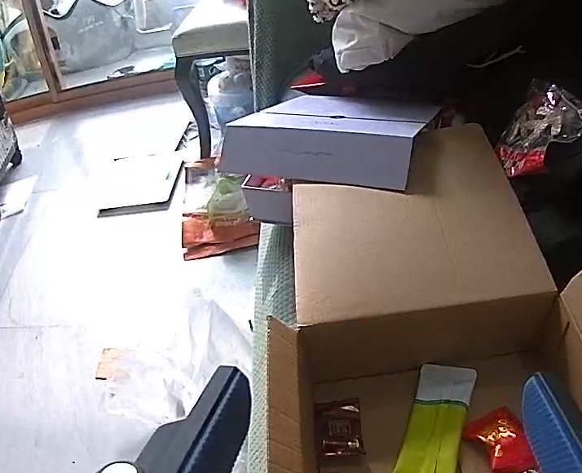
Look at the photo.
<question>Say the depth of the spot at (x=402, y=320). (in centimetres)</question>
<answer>41.0</answer>
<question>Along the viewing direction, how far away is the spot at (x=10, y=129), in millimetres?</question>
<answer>1680</answer>
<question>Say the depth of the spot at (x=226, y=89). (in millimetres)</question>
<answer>1511</answer>
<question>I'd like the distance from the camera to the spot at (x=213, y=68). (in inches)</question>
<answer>68.0</answer>
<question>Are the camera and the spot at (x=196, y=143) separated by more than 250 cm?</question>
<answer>no</answer>
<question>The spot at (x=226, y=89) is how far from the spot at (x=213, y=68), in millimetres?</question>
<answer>272</answer>
